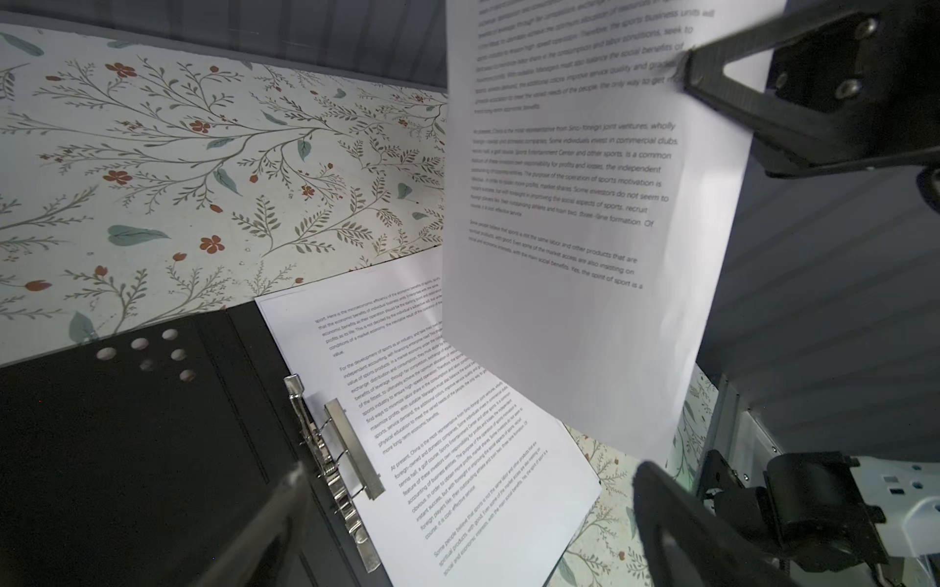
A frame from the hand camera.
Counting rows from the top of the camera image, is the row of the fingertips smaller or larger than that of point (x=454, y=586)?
Smaller
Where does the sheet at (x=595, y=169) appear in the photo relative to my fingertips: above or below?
Above
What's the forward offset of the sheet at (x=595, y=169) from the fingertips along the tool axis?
13 cm
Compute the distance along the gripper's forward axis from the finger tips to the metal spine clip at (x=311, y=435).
10 cm
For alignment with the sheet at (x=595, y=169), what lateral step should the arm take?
Right by 7 cm
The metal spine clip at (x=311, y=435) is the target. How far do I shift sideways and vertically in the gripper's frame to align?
Left by 11 cm; down by 10 cm
